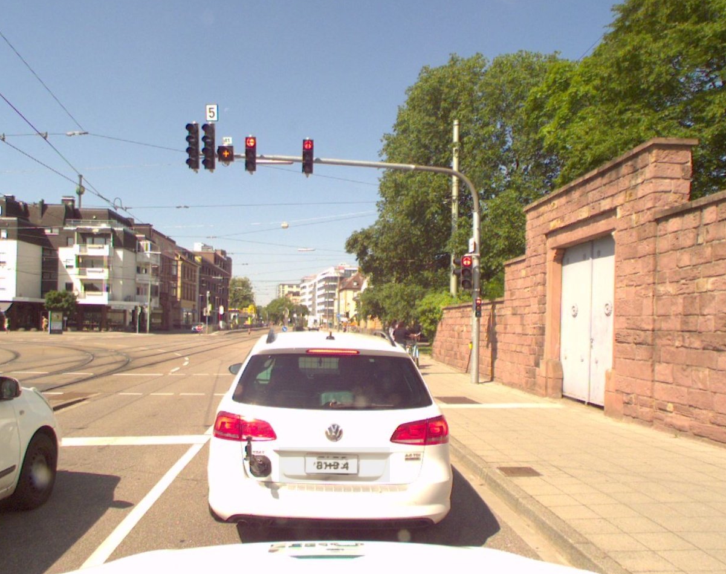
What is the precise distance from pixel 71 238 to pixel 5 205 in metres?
7.96

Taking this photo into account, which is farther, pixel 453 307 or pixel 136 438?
pixel 453 307

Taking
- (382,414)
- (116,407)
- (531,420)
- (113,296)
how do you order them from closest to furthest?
1. (382,414)
2. (531,420)
3. (116,407)
4. (113,296)

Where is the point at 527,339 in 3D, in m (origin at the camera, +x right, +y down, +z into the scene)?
(3.43, 1.13, 12.86)

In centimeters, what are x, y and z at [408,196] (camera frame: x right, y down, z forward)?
(171, -353, 2414)

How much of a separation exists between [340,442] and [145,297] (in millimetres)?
75666

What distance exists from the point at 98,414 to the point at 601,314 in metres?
8.55

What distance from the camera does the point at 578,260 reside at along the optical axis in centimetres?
1131

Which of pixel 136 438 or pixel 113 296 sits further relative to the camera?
pixel 113 296

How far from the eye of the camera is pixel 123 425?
26.8ft

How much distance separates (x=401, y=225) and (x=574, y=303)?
1320 centimetres

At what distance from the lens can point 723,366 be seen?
693cm

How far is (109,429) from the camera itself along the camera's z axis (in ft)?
25.6

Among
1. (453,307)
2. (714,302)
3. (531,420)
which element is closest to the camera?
(714,302)

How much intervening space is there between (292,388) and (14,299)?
67.6 meters

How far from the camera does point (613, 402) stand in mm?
9182

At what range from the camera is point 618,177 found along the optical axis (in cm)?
938

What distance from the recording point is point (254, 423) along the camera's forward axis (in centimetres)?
391

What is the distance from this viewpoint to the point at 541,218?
1236 centimetres

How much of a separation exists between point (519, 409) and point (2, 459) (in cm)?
801

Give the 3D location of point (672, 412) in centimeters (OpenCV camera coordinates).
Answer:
(391, 161, 785)

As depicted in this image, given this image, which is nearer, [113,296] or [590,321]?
[590,321]

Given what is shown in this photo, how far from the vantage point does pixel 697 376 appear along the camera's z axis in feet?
24.3
